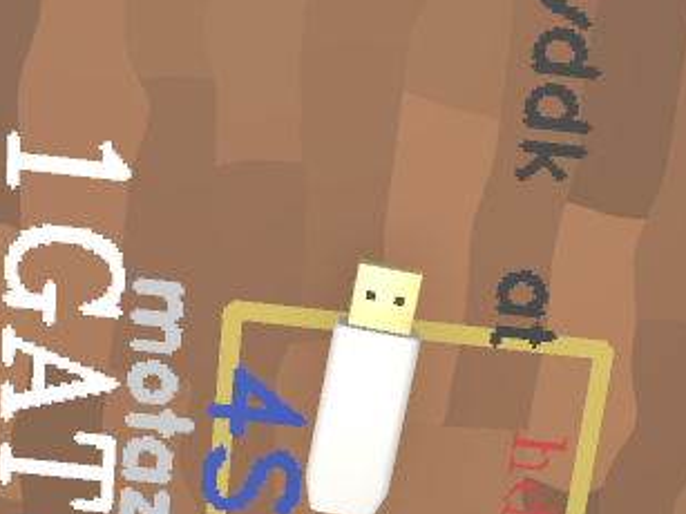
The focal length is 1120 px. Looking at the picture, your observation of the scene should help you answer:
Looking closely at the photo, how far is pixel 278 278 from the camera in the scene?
214 mm

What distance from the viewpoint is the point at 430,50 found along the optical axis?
20.4 centimetres

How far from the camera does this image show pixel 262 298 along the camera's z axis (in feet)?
0.704

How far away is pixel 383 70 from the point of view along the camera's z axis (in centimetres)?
20.5

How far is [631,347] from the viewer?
21.5cm

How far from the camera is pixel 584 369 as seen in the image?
0.216m

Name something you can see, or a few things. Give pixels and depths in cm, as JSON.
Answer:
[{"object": "plug", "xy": [365, 392], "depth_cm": 20.9}]

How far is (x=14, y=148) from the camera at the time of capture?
0.687 feet

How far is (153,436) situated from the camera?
221 mm
